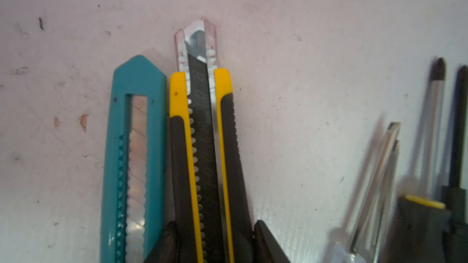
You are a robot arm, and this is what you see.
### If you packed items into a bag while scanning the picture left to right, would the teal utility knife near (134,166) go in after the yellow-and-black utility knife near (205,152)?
no

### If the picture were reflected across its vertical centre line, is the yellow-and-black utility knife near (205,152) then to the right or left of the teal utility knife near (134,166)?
left

